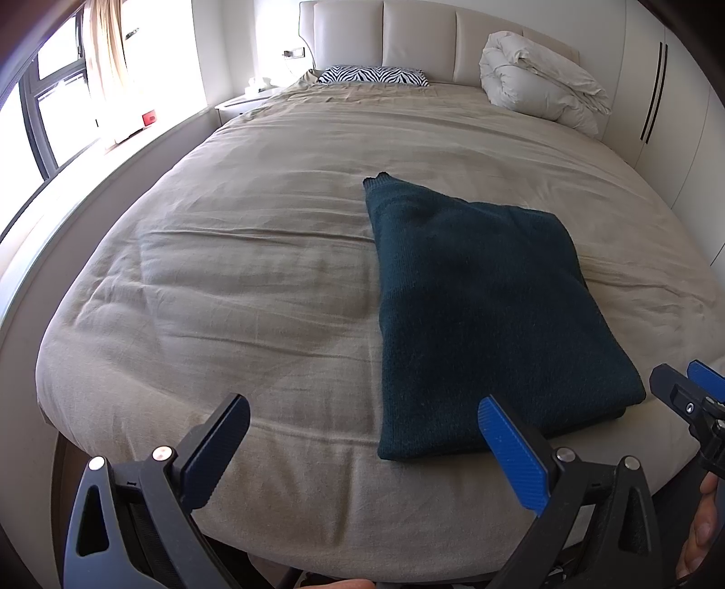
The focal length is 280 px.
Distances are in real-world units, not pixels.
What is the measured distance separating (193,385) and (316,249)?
178 mm

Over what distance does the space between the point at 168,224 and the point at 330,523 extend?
0.443m

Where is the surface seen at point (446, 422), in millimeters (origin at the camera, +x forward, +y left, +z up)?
(174, -56, -75)

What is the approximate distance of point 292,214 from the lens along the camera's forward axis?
1.060ft

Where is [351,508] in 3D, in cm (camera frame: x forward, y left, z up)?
(14.6, 0.7, -12.5)

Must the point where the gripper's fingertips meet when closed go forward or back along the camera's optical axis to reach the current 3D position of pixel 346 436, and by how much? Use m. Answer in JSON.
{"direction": "forward", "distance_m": 0.045}

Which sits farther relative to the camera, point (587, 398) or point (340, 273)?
point (340, 273)

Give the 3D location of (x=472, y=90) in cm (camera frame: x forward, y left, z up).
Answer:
(115.5, -64.3, 130.9)

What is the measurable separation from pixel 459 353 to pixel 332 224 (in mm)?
203

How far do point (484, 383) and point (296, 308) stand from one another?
0.539 ft

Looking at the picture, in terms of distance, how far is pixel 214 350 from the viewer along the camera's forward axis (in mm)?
210

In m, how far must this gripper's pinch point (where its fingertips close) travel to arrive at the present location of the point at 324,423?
0.071

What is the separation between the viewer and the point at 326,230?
0.301m

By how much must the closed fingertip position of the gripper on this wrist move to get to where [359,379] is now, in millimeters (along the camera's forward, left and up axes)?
(72, 3, -15)

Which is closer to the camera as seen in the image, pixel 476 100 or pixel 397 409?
pixel 397 409

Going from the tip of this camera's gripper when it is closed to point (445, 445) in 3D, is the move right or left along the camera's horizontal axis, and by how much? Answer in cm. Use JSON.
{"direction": "right", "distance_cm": 5.5}

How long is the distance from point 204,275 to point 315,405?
0.194 m

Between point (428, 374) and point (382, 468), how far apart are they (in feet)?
0.244

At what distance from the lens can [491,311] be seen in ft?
0.704

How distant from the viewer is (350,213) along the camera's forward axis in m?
0.326

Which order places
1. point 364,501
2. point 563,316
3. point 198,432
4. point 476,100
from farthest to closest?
point 476,100, point 563,316, point 364,501, point 198,432

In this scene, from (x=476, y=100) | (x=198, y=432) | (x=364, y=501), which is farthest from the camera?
(x=476, y=100)

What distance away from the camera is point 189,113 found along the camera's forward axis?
123.5 centimetres

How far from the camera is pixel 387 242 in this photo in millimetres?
264

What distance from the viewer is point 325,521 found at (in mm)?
139

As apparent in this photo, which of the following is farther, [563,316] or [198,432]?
[563,316]

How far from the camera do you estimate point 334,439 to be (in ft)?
0.570
